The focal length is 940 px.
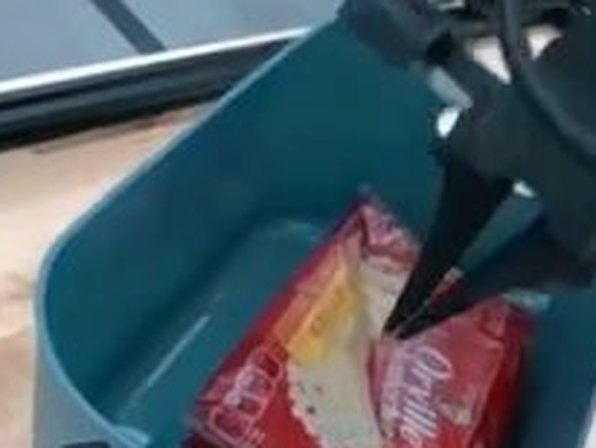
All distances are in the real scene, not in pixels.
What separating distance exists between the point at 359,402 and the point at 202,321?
105 millimetres

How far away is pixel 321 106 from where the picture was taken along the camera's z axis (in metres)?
0.455

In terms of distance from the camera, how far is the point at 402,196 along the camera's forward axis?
48.6cm

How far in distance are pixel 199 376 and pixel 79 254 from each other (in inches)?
5.49

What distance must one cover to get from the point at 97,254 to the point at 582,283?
165mm

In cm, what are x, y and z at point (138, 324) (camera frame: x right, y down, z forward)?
(-6.8, 4.3, 39.8)

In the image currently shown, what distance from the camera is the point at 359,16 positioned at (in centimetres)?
34.5

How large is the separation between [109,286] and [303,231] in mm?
179

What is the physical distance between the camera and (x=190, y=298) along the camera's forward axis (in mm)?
436

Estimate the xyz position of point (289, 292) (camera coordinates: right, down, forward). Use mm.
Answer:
(-4, 29, 387)

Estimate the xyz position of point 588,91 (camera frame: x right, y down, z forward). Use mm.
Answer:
(92, -41, 302)

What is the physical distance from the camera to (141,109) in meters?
0.530

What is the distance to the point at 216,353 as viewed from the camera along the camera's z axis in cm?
42.9

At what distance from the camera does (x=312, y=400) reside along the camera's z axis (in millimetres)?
354

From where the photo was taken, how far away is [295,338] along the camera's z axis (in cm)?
36.9

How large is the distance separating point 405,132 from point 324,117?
42 mm

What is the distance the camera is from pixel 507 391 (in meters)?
0.423
